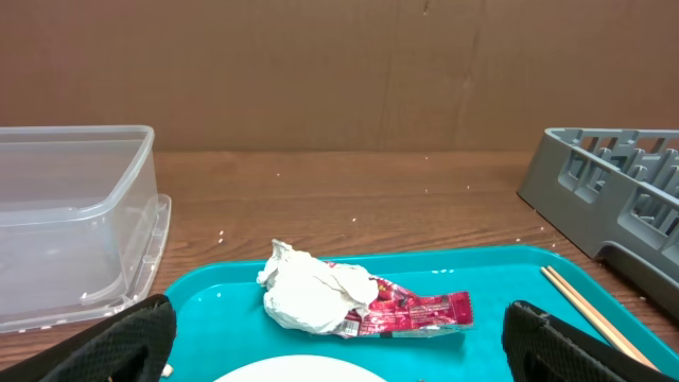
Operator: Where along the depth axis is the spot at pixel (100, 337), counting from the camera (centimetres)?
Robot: 6.8
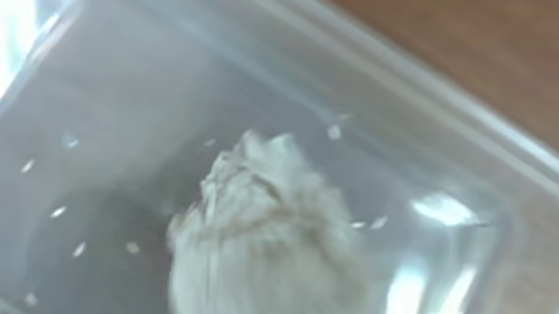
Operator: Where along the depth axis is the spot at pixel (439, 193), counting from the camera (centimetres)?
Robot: 29.1
